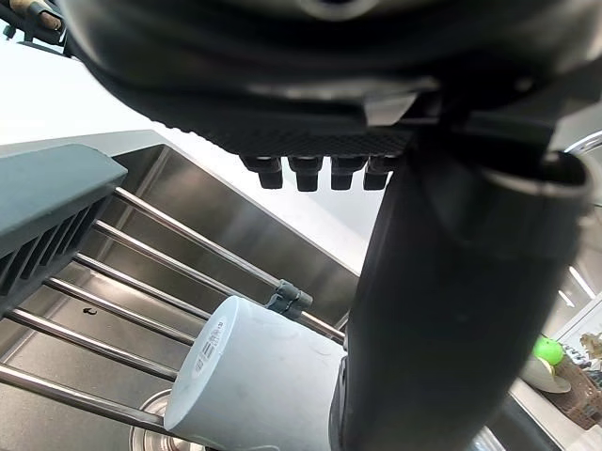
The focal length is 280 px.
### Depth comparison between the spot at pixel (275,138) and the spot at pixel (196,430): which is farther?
The spot at pixel (196,430).

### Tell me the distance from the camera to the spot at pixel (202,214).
About 39.5 centimeters.

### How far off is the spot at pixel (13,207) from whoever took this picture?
About 11.2 centimeters.

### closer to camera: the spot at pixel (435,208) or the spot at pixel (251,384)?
The spot at pixel (435,208).

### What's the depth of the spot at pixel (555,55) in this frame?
About 3.9 centimeters.

